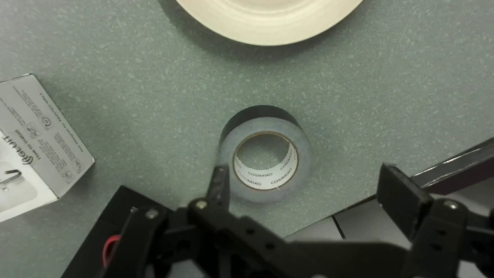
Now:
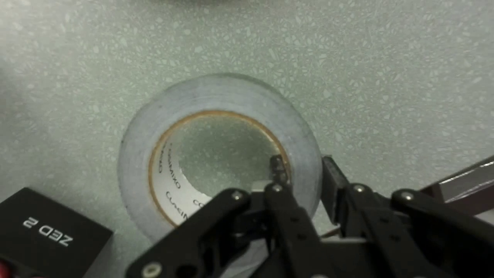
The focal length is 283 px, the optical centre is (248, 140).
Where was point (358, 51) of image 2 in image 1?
[361, 93]
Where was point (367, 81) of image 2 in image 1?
[366, 112]
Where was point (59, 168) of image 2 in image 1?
[147, 171]
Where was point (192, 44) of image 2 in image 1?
[250, 88]
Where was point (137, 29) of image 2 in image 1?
[214, 78]
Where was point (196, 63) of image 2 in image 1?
[252, 100]
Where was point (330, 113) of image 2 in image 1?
[340, 133]
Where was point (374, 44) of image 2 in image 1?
[371, 89]
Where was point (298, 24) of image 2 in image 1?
[322, 76]
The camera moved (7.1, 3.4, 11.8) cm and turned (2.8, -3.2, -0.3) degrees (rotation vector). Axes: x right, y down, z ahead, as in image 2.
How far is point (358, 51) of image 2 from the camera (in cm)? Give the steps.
Same point in image 1: (361, 93)
Lens distortion: small
Corrected for the turn = (361, 93) rotated by (-2.8, 3.2, 0.3) degrees = (379, 107)
Parallax in y = 107 - 51 = 56 px
Pixels from centre = 107 - 140 = -33 px
Depth = (focal length · move down - pixels from centre · move ahead) / parallax = (283 · 3.4 - (-33) · 11.8) / 56 = (962.2 - (-389.4)) / 56 = 1351.6 / 56 = 24.1 cm
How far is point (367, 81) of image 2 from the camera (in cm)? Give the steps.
Same point in image 1: (366, 112)
Lens distortion: small
Corrected for the turn = (366, 112) rotated by (-2.8, 3.2, 0.3) degrees = (385, 126)
Parallax in y = 126 - 81 = 45 px
Pixels from centre = 126 - 140 = -14 px
Depth = (focal length · move down - pixels from centre · move ahead) / parallax = (283 · 3.4 - (-14) · 11.8) / 45 = (962.2 - (-165.2)) / 45 = 1127.4 / 45 = 25.1 cm
